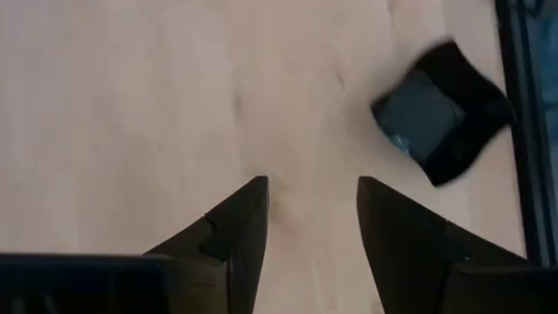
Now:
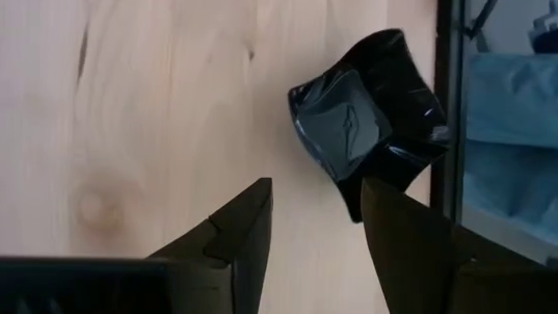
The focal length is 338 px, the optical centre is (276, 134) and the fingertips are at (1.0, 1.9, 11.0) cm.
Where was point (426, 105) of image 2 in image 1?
[484, 90]
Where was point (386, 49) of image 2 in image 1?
[442, 57]
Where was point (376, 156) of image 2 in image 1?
[454, 132]
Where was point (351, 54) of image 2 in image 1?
[413, 66]
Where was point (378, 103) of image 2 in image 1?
[448, 95]
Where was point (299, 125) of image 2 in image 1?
[383, 125]
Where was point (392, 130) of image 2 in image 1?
[463, 112]
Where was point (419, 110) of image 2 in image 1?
[477, 95]
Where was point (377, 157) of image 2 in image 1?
[456, 133]
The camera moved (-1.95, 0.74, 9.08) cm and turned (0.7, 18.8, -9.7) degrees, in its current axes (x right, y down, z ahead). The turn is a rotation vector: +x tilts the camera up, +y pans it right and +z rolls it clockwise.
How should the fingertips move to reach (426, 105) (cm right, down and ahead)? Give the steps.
Same point in image 1: (484, 90)
Lens distortion: small
Without the rotation = (484, 90) rotated by (-0.7, -18.8, 9.7) degrees = (356, 122)
Disparity in x = 356 − 426 = -70 px
Pixels from centre = 356 − 276 = 80 px
Depth = (focal length × move right − pixels from centre × move ahead) / disparity = (338 × (-1.95) − 80 × 9.08) / (-70) = (-659.1 − 726.4) / (-70) = -1385.5 / (-70) = 19.8 cm
Right of the camera = (x − centre x) × depth / focal length = (426 − 276) × 19.8 / 338 = 8.8 cm
Down from the camera = (y − centre y) × depth / focal length = (105 − 134) × 19.8 / 338 = -1.7 cm
Offset = (right, down, depth) − fingertips = (8.8, -1.7, 19.8) − (1.0, 1.9, 11.0) = (7.8, -3.6, 8.8) cm
Between the fingers? no
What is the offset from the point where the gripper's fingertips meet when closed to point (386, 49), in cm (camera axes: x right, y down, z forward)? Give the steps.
Same point in image 1: (442, 57)
Lens distortion: small
Without the rotation = (442, 57) rotated by (-0.7, -18.8, 9.7) degrees = (329, 86)
Disparity in x = 329 − 386 = -57 px
Pixels from centre = 329 − 276 = 53 px
Depth = (focal length × move right − pixels from centre × move ahead) / disparity = (338 × (-1.95) − 53 × 9.08) / (-57) = (-659.1 − 481.24) / (-57) = -1140.34 / (-57) = 20.0 cm
Right of the camera = (x − centre x) × depth / focal length = (386 − 276) × 20.0 / 338 = 6.5 cm
Down from the camera = (y − centre y) × depth / focal length = (49 − 134) × 20.0 / 338 = -5.0 cm
Offset = (right, down, depth) − fingertips = (6.5, -5.0, 20.0) − (1.0, 1.9, 11.0) = (5.5, -6.9, 9.0) cm
Between the fingers? no
